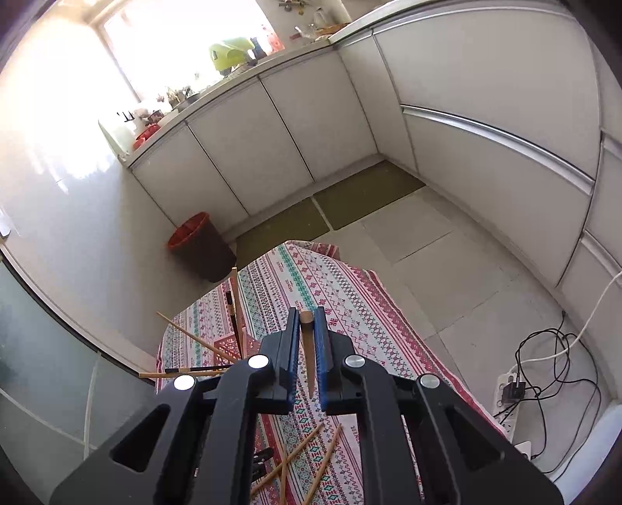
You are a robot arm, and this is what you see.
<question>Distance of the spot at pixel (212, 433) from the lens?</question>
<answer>46 mm.</answer>
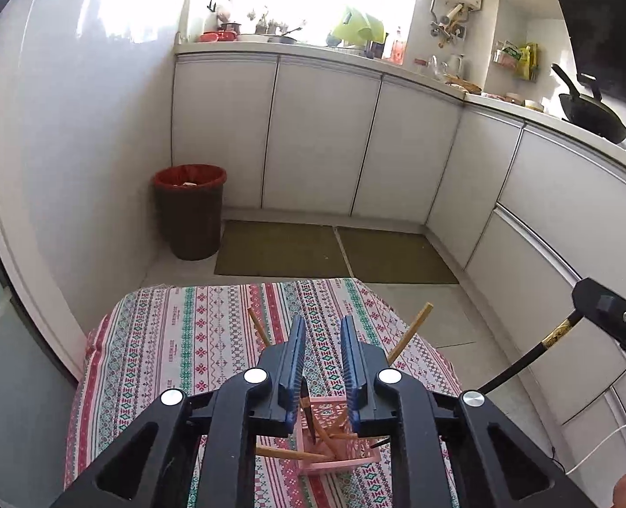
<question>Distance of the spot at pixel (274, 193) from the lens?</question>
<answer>1128 mm.</answer>
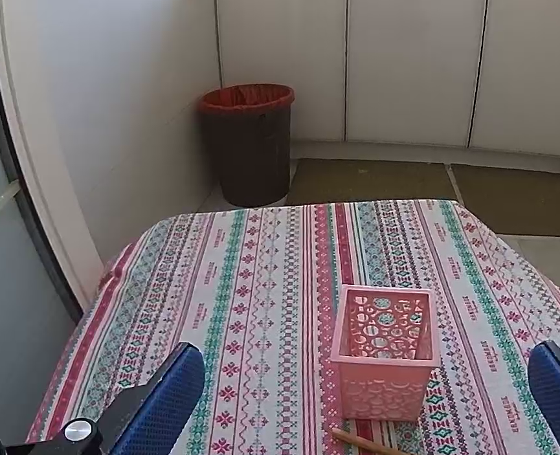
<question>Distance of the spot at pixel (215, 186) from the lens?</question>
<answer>1248 mm.</answer>
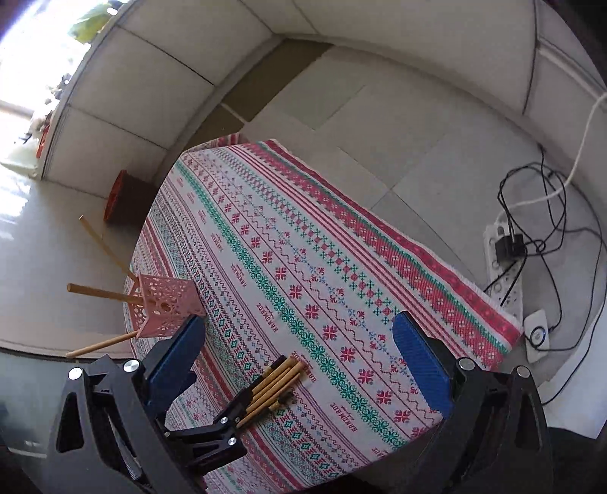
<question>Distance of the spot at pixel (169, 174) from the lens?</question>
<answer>467 mm.</answer>
